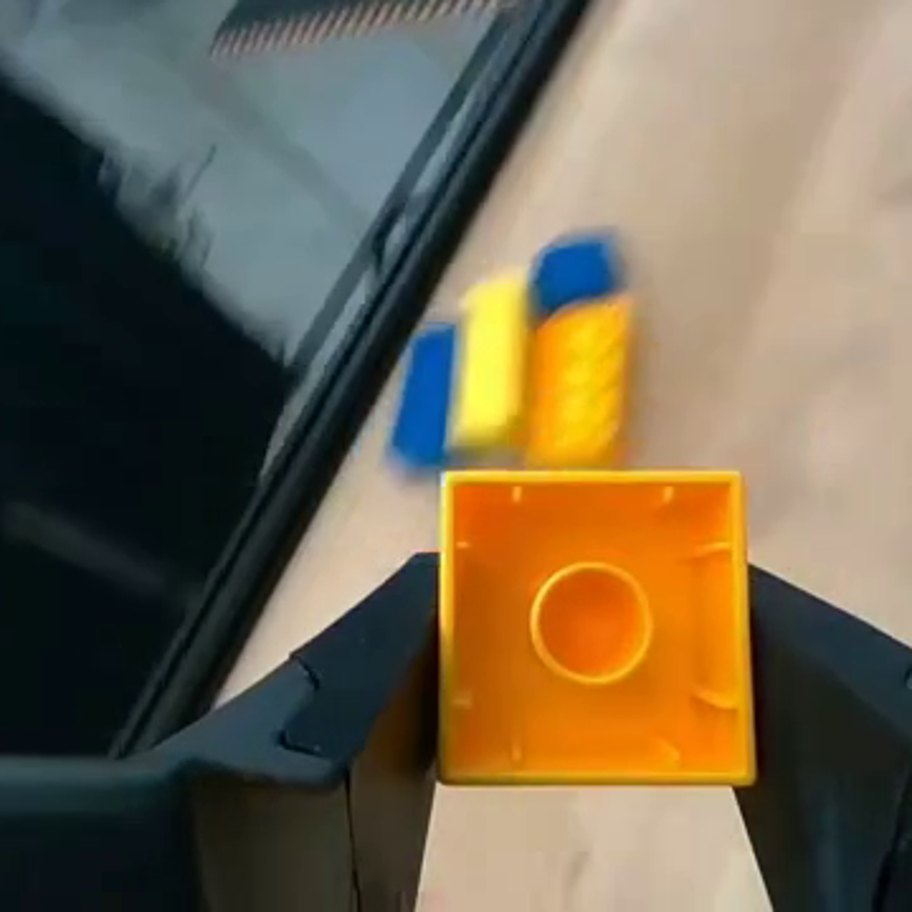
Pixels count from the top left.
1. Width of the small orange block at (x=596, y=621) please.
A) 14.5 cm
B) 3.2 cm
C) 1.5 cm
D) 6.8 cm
B)
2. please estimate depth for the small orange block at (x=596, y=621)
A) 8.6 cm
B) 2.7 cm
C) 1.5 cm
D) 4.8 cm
A)
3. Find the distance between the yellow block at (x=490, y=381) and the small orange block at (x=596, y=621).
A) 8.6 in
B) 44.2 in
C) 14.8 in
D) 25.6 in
A)
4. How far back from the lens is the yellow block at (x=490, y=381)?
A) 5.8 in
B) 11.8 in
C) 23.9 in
B)
